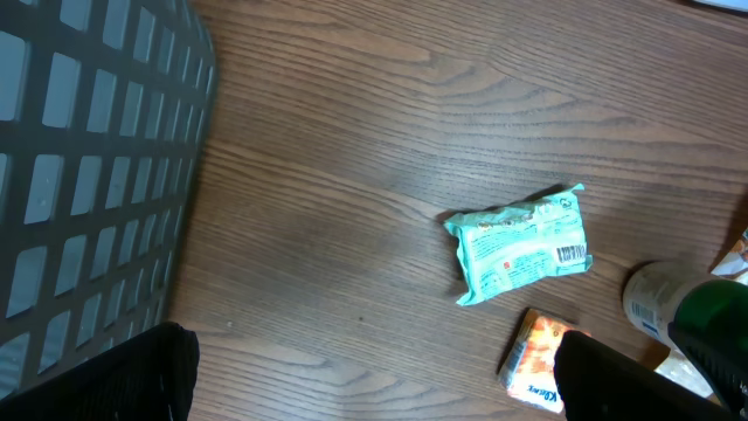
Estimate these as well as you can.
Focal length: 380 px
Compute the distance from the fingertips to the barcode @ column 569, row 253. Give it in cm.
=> 27.5
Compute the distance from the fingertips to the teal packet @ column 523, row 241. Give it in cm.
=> 24.8
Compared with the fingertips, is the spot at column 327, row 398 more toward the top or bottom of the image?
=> bottom
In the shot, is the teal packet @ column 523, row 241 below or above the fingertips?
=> above
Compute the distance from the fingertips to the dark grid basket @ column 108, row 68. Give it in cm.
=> 15.9
